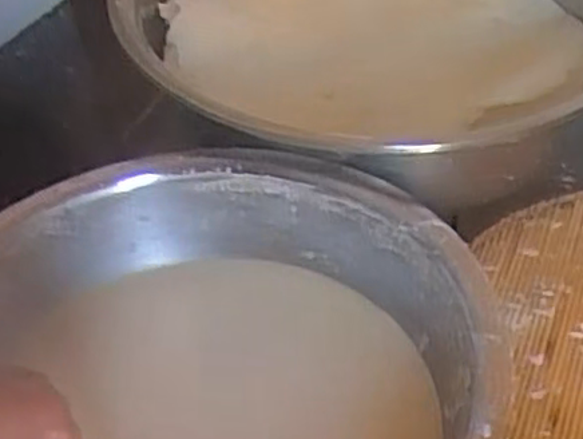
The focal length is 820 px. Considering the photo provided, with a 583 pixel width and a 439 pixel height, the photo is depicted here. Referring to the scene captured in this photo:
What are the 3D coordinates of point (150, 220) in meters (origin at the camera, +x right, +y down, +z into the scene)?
(-0.153, 0.002, 0.944)

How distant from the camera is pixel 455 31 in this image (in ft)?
4.01

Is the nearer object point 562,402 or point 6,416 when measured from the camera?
point 6,416

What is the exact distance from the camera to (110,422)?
80.5cm

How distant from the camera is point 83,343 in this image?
87.3 cm

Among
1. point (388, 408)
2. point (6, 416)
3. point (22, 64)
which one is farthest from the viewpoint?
point (22, 64)

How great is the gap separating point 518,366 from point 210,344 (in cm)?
33.4

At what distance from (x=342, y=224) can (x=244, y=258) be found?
0.14 m

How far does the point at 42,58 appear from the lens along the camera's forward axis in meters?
1.58

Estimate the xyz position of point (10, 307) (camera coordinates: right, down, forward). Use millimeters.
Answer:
(-282, 90, 884)

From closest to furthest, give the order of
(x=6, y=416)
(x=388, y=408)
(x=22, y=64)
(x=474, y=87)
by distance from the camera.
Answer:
(x=6, y=416)
(x=388, y=408)
(x=474, y=87)
(x=22, y=64)

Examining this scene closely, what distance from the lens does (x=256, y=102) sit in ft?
3.79

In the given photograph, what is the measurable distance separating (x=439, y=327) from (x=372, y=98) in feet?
1.74

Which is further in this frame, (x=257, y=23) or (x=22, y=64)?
(x=22, y=64)

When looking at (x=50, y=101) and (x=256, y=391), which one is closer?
(x=256, y=391)

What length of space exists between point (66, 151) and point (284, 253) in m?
0.71

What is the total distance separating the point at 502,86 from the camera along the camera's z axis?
115.9 centimetres

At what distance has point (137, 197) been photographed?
931 mm

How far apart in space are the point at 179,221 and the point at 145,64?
18.4 centimetres

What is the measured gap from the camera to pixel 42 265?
89.8cm

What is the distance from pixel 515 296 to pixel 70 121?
0.94 metres

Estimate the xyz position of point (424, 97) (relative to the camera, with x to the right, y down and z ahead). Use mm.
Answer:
(202, -185, 1240)

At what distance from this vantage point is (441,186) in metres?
0.98
